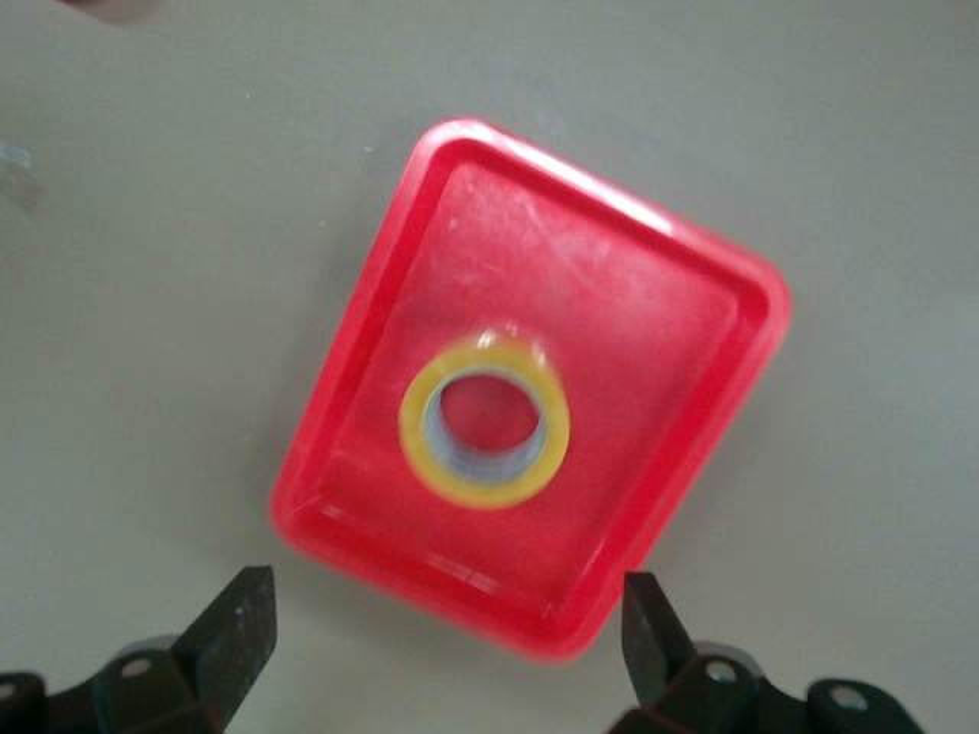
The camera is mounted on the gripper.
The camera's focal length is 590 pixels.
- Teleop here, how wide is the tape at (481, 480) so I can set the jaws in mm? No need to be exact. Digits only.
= 115
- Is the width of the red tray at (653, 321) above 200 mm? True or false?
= true
